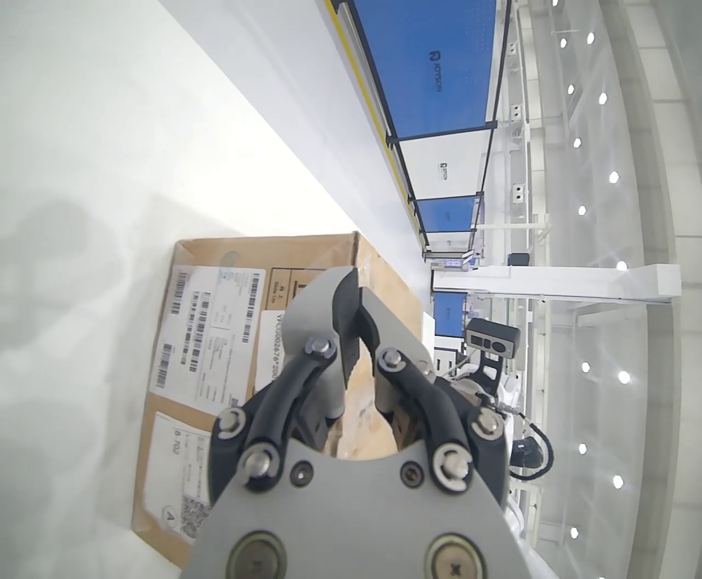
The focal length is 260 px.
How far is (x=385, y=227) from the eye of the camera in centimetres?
324.8

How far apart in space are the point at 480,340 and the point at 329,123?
6.348 feet

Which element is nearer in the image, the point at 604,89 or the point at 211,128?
the point at 211,128

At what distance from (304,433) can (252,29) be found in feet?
5.420

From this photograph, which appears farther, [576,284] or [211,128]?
[576,284]

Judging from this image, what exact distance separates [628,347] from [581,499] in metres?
2.961

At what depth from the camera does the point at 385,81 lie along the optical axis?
2251 mm

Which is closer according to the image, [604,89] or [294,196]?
[294,196]

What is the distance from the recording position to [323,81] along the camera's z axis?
167.0 cm

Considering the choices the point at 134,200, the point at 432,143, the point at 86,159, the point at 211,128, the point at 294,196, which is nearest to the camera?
the point at 86,159

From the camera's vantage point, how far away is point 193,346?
18.3 cm

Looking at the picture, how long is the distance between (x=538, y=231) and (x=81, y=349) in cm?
667.2

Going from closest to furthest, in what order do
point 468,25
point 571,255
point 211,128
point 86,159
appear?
1. point 86,159
2. point 211,128
3. point 468,25
4. point 571,255

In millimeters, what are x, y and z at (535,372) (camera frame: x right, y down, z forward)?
(3749, 1759, 5418)

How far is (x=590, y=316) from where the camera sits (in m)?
4.907

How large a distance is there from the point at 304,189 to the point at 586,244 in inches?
247.90

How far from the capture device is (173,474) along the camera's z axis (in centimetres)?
17.0

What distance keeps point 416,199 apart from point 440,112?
1.654m

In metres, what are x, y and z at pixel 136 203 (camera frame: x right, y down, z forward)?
(-0.162, -0.064, 0.184)

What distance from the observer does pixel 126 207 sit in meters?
0.178

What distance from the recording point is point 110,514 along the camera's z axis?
0.168 m

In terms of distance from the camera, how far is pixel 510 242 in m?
5.509

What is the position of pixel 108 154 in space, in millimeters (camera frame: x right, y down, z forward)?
(-169, -91, 165)
